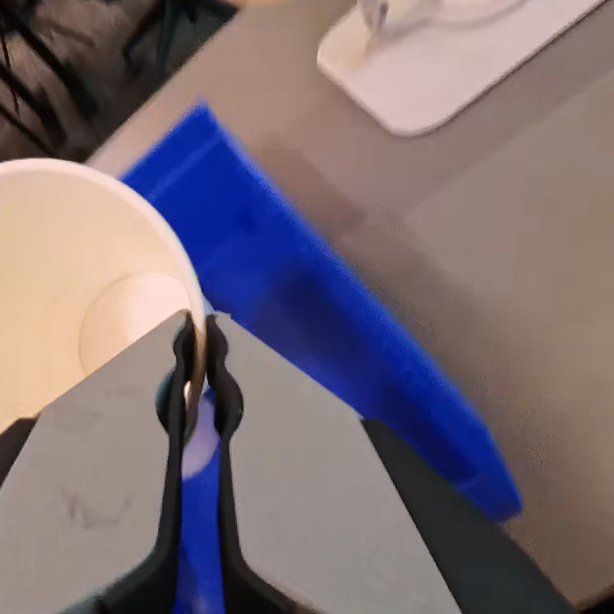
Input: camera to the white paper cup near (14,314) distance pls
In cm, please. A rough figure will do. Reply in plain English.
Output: The camera is separated from the white paper cup near (14,314) by 15cm.
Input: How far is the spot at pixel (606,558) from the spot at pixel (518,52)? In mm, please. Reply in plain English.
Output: The real-world distance between the spot at pixel (606,558) and the spot at pixel (518,52) is approximately 314mm.
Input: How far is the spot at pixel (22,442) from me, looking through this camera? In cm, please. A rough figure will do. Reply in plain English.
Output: Relative to the camera, the spot at pixel (22,442) sits at a depth of 8cm.
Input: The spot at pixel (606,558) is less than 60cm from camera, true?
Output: yes
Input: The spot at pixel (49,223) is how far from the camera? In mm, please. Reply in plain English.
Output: The spot at pixel (49,223) has a depth from the camera of 142mm.
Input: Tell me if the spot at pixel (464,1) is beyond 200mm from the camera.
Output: yes
